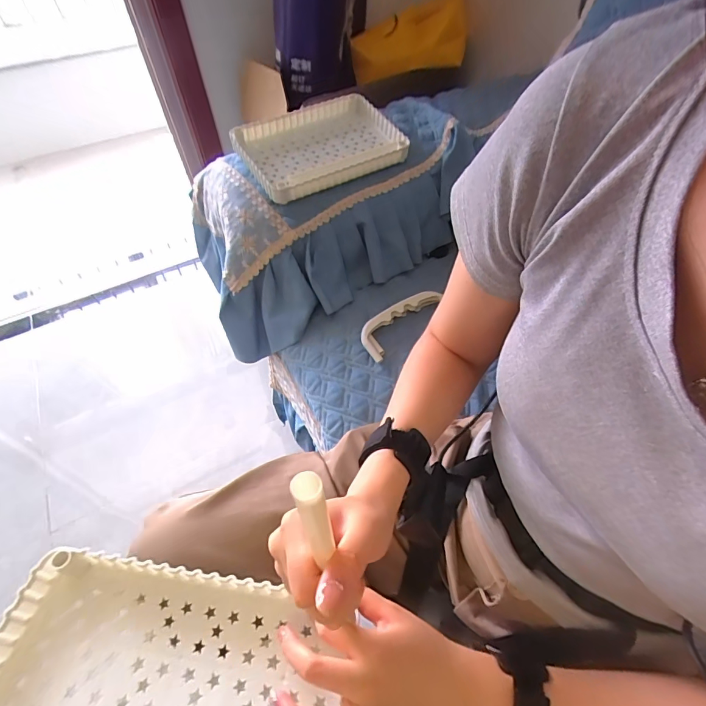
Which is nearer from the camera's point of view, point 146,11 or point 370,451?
point 370,451

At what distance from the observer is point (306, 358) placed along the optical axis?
689 mm

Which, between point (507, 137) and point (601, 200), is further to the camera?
point (507, 137)

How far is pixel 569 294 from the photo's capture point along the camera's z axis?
22.1 centimetres

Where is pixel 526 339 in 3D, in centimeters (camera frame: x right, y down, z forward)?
(11.1, -0.9, 25.7)

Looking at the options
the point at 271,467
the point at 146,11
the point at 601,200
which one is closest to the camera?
the point at 601,200

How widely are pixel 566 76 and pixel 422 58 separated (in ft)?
3.435

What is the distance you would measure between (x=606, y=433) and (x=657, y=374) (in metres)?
0.044

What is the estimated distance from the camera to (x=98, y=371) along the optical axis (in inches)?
62.39

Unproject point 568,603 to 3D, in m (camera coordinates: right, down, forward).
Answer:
(0.178, 0.207, 0.332)

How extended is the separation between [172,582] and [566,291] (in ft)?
1.306

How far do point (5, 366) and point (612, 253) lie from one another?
178.6cm

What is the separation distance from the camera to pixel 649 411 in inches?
7.92

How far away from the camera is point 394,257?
2.619 feet

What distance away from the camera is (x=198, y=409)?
4.276 feet

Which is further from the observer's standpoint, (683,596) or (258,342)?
(258,342)

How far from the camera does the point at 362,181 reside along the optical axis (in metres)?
0.745

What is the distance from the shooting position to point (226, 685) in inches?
12.40

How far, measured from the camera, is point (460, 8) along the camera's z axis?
1029 millimetres

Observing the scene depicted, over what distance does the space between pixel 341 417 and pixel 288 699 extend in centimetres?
38.1

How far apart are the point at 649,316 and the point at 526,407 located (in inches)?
3.68

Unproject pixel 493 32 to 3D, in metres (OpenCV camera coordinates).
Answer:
(0.408, -0.927, 1.161)

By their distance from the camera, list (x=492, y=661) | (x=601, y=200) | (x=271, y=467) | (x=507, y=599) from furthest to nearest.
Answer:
1. (x=271, y=467)
2. (x=507, y=599)
3. (x=492, y=661)
4. (x=601, y=200)
